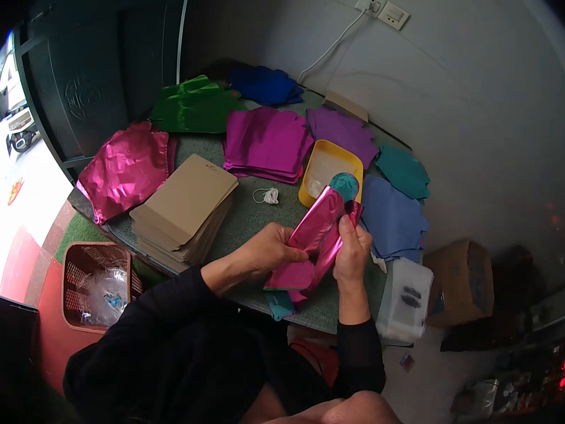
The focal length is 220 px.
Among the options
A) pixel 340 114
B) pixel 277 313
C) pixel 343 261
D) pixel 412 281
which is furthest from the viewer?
pixel 340 114

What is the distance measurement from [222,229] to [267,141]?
248mm

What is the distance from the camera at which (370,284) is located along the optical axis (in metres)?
0.449

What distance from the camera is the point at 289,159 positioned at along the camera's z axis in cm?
51.3

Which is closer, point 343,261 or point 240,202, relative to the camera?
point 343,261

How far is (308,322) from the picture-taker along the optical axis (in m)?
0.370

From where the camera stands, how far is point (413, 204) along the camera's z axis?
0.566 meters

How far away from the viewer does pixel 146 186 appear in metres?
0.373

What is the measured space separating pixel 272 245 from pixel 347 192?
144 millimetres

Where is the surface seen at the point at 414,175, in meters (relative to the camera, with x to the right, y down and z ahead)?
(0.466, -0.130, 0.657)

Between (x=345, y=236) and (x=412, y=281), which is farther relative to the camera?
(x=412, y=281)

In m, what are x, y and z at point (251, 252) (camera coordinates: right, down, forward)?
(-0.044, 0.057, 0.298)

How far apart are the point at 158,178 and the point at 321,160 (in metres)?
0.371

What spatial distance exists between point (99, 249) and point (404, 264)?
3.722 ft

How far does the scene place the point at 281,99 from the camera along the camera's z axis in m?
0.639

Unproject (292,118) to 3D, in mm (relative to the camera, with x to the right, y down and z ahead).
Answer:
(26, -263, 575)

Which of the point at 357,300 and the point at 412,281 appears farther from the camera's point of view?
the point at 412,281

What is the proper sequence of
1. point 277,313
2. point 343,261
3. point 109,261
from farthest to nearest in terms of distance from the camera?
point 109,261 → point 277,313 → point 343,261

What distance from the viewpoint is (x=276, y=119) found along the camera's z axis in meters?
0.557

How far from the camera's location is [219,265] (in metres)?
0.293

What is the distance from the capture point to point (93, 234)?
90.6 cm

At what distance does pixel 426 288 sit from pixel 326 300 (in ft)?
0.980

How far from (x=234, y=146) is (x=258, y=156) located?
6.3 centimetres
